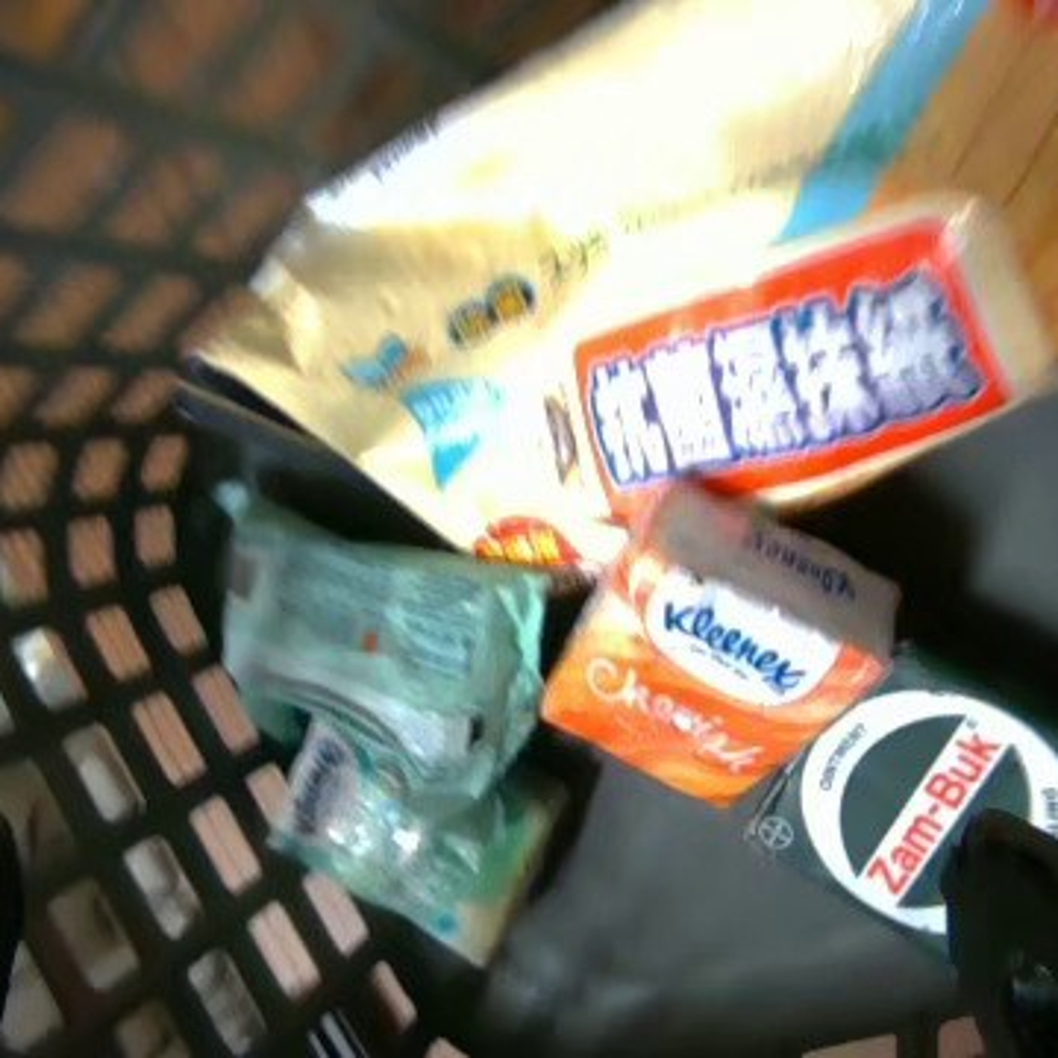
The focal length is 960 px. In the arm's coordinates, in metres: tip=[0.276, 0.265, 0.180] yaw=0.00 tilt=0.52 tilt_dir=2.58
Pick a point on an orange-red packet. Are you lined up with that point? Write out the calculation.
Orange-red packet: at (736, 633)
Going straight down, the gripper lands at: (703, 616)
Error right in the picture ≈ 0.006 m
Error up in the picture ≈ -0.004 m
Picture right, in the arm's axes = (cos(yaw), sin(yaw)) = (cos(0.00), sin(0.00)) = (1.000, 0.000)
Picture up, in the arm's axes = (-sin(yaw), cos(yaw)) = (0.000, 1.000)
Move = error right × picture right + error up × picture up = 0.006 × (1.000, 0.000) + (-0.004) × (0.000, 1.000) = (0.006, -0.004) m
New position = tip + move = (0.276, 0.265) + (0.006, -0.004) = (0.282, 0.261) m
Distance to move = √(0.006² + (-0.004)²) = 0.007 m
Lined up (within 0.02 m)? 0.007 < 0.02, so yes
